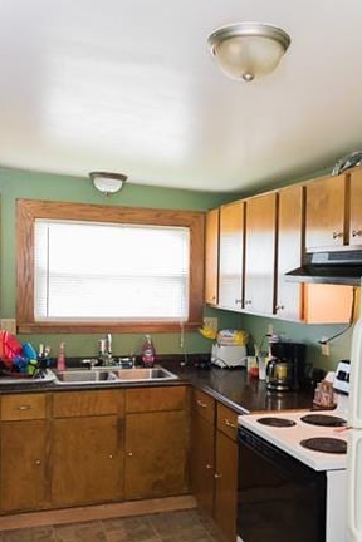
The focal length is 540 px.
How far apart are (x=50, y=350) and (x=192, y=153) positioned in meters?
1.82

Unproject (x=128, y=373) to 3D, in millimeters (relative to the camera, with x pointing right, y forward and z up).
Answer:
(-390, 3978, -768)

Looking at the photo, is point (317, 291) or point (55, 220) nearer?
point (317, 291)

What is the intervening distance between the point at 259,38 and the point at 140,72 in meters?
0.51

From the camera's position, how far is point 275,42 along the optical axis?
1.72 meters

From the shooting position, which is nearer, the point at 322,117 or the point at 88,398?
the point at 322,117

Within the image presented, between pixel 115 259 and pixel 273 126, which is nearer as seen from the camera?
pixel 273 126

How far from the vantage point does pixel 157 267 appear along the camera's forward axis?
4302 mm

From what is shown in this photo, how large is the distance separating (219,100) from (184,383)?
1987 millimetres

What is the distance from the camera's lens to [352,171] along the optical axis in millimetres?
2585

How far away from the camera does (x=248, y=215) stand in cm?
365

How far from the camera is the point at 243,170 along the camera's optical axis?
3.59 metres

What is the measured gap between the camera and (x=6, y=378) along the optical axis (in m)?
3.49

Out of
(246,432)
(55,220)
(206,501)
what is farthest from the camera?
(55,220)

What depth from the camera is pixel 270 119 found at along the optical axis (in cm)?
256

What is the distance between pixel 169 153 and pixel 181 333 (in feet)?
5.37

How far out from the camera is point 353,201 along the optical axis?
256 centimetres

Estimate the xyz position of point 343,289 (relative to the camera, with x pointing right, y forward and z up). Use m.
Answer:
(0.91, 2.99, -0.10)

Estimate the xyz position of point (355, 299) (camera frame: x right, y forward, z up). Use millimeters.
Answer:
(971, 2986, -159)

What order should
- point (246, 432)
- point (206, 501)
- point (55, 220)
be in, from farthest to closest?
point (55, 220) → point (206, 501) → point (246, 432)

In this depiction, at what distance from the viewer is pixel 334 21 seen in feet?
5.41

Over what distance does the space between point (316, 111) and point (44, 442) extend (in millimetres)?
2487

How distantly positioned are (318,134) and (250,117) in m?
0.44
